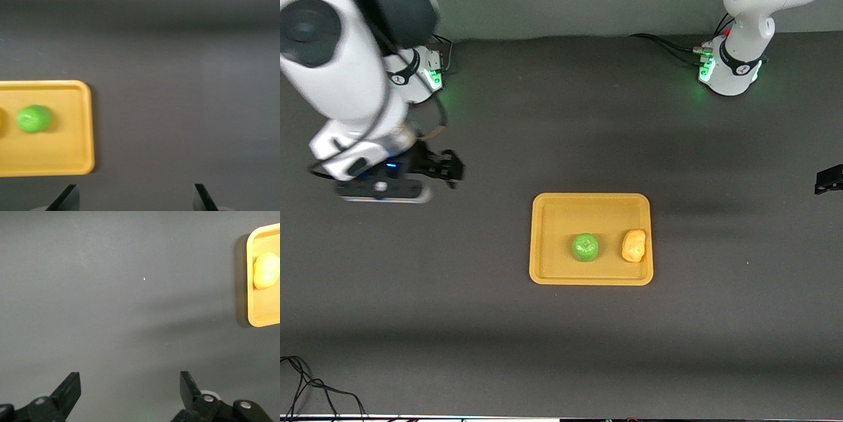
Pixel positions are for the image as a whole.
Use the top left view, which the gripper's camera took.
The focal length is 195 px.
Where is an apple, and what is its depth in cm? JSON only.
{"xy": [34, 120], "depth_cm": 50.7}
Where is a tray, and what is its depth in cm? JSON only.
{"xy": [59, 152], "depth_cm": 57.1}
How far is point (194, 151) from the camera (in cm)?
59.4
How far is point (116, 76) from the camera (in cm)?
55.0
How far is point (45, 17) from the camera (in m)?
0.519
